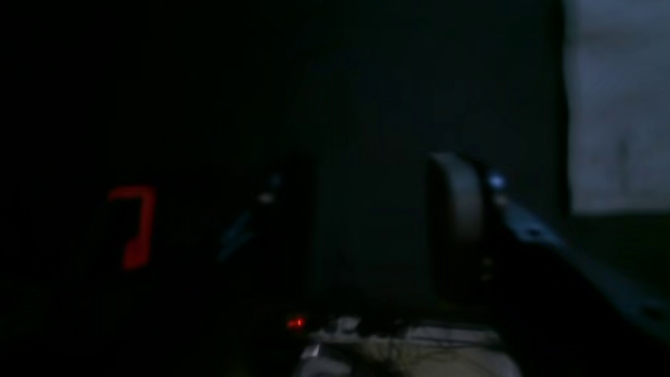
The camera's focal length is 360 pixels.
How far does the camera sit from the spot at <280, 132>? Around 10.5 inches.
Length of the straight line joining the spot at <395, 65> and the spot at <280, 132>? Around 3.8 inches.
am i right that the spot at <392, 303> is further from camera than the spot at <336, 10> No.
Tell me the distance from the camera to the spot at <352, 108>. Around 10.2 inches.
Camera-to-spot at <395, 65> range? Around 10.2 inches.
Tell me the distance from the camera to the spot at <597, 105>. Around 8.5 inches.
What distance is the spot at <357, 193> from the camera at? Around 9.6 inches.
